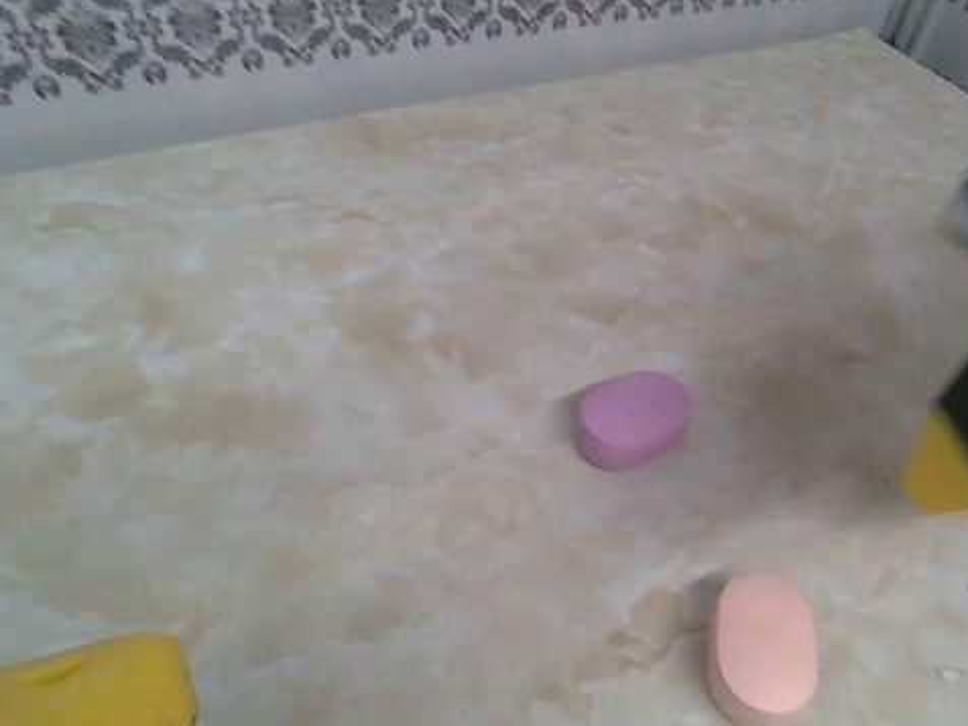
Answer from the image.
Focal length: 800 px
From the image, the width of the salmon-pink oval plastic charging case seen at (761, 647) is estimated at 0.043 meters.
